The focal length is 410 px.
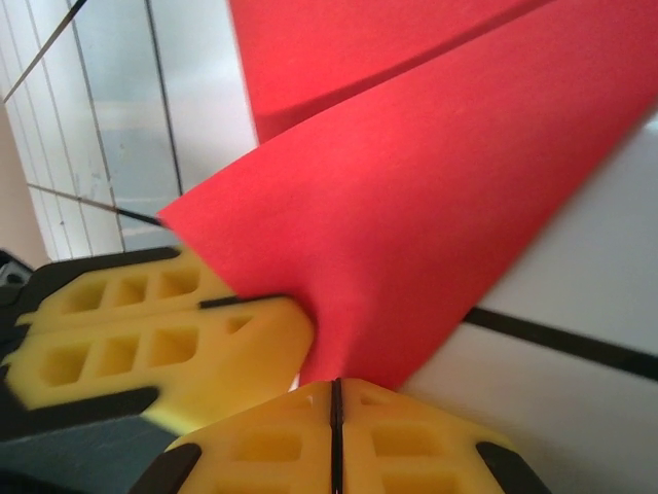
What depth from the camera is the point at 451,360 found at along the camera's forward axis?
0.08 meters

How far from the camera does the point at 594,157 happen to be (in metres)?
0.05

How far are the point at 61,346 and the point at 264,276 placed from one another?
48mm

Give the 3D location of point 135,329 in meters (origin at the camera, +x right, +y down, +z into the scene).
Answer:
(-0.044, 0.018, 0.091)

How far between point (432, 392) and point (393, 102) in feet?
0.19

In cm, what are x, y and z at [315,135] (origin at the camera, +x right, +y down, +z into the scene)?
(-0.2, -2.1, 7.4)

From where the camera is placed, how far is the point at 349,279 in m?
0.09

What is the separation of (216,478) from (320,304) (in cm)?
4.4

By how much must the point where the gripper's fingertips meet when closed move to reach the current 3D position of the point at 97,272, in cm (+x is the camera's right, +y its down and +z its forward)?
(-6.4, -2.9, 1.4)

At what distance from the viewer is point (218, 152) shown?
4.92 inches

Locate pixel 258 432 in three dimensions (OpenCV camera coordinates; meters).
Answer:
(-0.012, 0.031, 0.069)

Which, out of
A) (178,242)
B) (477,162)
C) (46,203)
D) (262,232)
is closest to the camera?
(477,162)

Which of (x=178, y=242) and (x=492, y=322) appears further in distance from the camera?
(x=178, y=242)

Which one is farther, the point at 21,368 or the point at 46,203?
the point at 46,203

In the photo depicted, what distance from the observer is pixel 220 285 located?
0.10 metres

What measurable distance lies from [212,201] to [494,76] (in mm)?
54

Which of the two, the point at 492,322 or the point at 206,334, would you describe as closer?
the point at 492,322

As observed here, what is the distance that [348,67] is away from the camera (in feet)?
0.25

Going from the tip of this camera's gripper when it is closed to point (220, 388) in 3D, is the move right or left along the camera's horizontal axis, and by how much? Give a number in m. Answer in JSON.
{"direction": "left", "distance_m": 0.024}

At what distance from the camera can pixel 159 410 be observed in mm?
76

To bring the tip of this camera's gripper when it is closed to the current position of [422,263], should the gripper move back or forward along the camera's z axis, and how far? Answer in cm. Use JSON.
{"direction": "back", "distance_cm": 2.0}

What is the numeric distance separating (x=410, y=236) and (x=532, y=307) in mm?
23

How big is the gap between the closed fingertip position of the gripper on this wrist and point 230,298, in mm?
34

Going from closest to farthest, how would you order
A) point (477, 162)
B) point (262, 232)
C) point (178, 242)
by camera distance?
point (477, 162)
point (262, 232)
point (178, 242)

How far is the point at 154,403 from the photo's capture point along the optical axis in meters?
0.08

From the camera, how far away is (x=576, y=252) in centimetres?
5.6

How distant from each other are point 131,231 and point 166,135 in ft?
0.29
